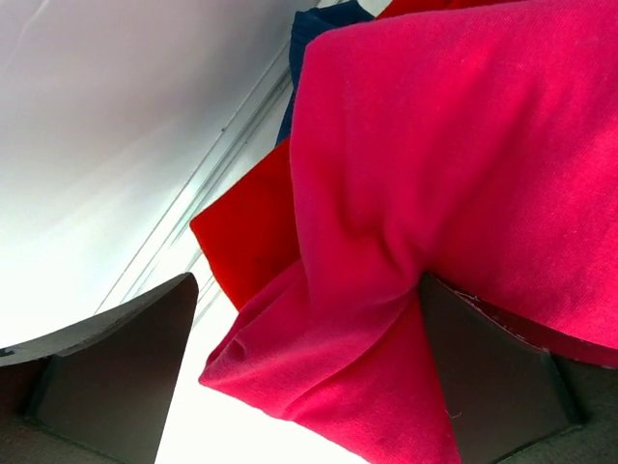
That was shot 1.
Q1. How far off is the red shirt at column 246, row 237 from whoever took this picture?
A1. ~0.170 m

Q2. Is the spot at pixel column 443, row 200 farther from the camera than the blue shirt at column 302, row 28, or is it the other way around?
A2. the blue shirt at column 302, row 28

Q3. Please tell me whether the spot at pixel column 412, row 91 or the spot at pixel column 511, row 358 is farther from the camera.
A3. the spot at pixel column 412, row 91

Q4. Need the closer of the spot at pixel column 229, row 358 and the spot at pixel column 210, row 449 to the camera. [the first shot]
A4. the spot at pixel column 229, row 358

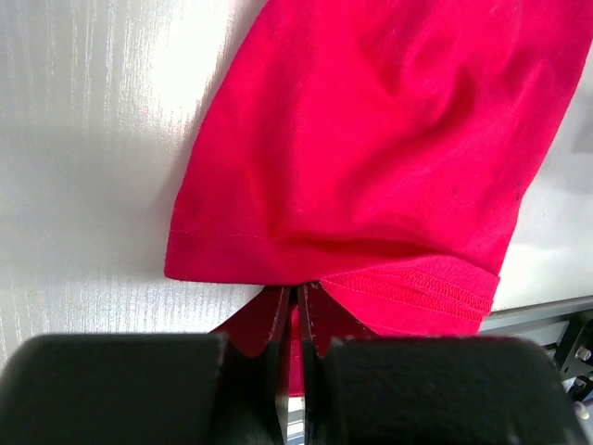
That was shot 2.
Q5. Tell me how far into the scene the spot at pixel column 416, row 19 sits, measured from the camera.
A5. ~0.129 m

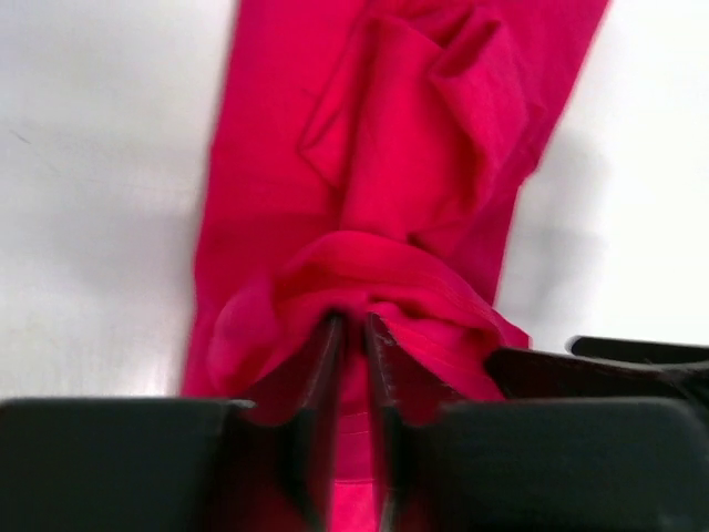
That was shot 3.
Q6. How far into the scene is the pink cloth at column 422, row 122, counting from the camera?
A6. ~0.192 m

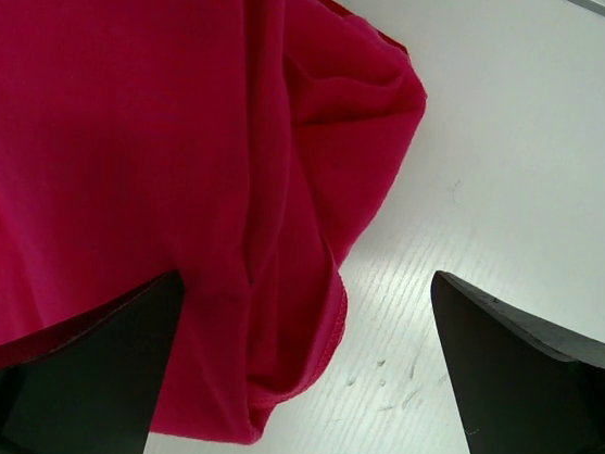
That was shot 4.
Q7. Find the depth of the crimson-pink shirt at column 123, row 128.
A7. ~0.139 m

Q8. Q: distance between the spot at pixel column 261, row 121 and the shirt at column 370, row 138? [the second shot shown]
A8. ~0.044 m

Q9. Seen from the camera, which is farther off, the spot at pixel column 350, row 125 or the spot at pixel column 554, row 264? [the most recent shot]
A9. the spot at pixel column 554, row 264

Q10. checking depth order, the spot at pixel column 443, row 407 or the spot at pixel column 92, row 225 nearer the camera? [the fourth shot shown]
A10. the spot at pixel column 92, row 225

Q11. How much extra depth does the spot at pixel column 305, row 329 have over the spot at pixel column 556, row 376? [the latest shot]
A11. ~0.094 m

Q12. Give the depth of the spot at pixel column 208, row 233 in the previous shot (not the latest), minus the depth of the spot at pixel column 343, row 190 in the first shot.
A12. 0.048 m

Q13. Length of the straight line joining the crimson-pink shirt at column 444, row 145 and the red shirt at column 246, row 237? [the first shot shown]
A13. ~0.090 m

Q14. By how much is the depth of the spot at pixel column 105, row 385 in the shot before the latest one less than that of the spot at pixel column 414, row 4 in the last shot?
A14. 0.048 m

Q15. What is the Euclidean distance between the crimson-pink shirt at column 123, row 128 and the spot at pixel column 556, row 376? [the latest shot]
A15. ~0.135 m

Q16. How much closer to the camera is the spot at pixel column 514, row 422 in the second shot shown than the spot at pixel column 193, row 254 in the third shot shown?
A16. 0.147 m

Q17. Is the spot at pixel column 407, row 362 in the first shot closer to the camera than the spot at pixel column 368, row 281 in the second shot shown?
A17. yes

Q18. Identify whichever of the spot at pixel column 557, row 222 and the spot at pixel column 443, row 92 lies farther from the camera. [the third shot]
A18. the spot at pixel column 557, row 222

